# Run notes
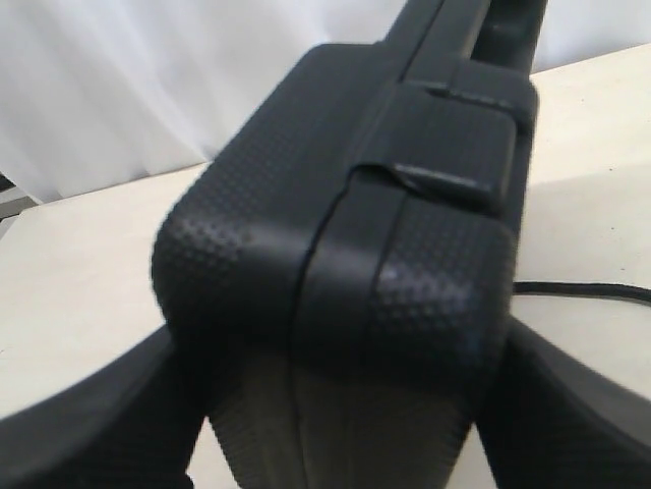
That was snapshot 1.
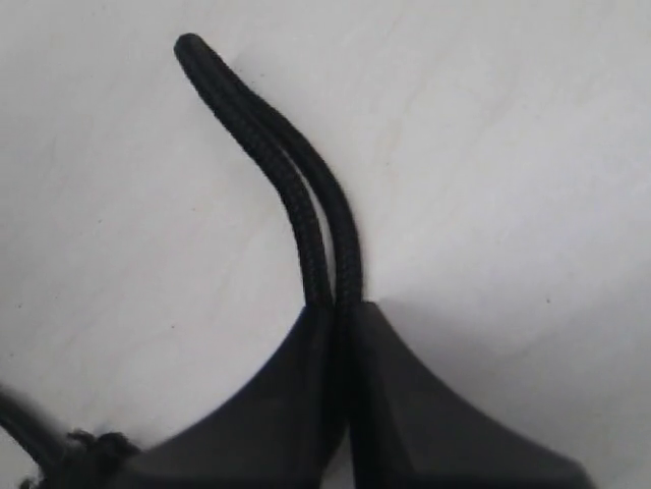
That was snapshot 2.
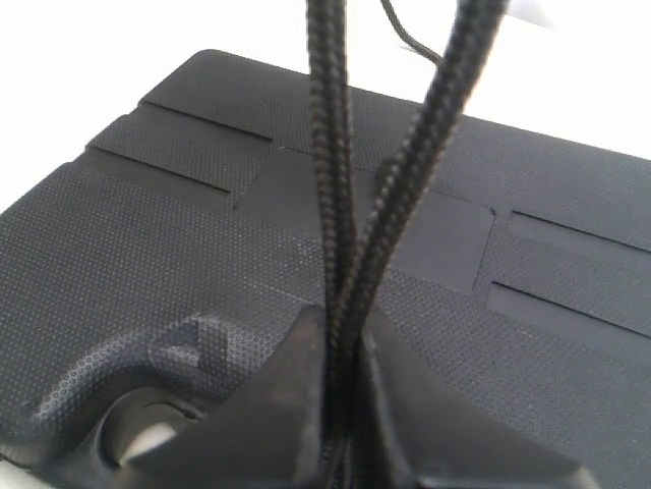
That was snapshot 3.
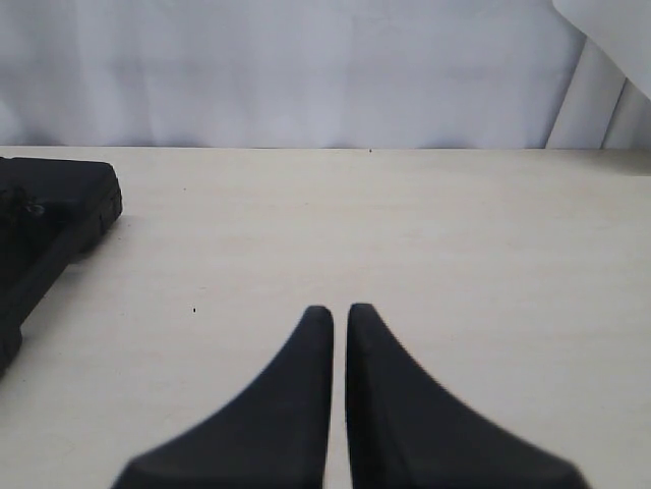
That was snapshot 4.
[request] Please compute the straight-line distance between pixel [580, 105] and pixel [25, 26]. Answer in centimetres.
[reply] 73
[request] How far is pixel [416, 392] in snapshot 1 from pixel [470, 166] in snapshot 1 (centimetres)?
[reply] 3
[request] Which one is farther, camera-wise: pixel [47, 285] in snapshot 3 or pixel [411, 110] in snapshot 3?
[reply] pixel [411, 110] in snapshot 3
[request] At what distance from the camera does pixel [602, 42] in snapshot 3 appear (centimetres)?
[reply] 41
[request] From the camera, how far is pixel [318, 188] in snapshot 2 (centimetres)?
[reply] 12
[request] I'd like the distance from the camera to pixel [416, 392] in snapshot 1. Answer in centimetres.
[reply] 7
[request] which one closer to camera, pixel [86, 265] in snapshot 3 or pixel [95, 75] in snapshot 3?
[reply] pixel [86, 265] in snapshot 3
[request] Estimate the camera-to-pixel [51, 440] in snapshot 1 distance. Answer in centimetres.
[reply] 6
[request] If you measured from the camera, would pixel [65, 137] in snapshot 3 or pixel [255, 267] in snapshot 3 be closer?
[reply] pixel [255, 267] in snapshot 3
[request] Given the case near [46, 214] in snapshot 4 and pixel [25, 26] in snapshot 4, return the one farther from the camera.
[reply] pixel [25, 26] in snapshot 4
